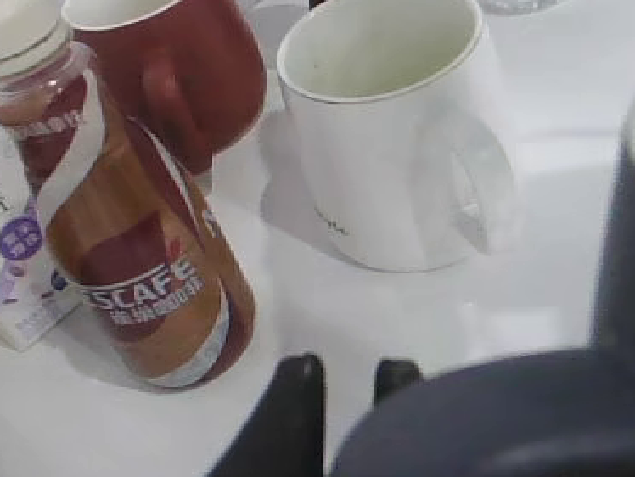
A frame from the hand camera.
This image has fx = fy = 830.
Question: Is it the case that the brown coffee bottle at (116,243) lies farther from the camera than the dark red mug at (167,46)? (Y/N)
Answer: N

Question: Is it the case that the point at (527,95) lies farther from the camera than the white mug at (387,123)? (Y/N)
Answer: Y

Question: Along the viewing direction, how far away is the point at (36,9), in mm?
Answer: 239 mm.

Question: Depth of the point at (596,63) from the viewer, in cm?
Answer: Its depth is about 40 cm.

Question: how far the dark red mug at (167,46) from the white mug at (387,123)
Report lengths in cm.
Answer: roughly 15 cm

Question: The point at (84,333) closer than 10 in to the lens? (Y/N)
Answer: N

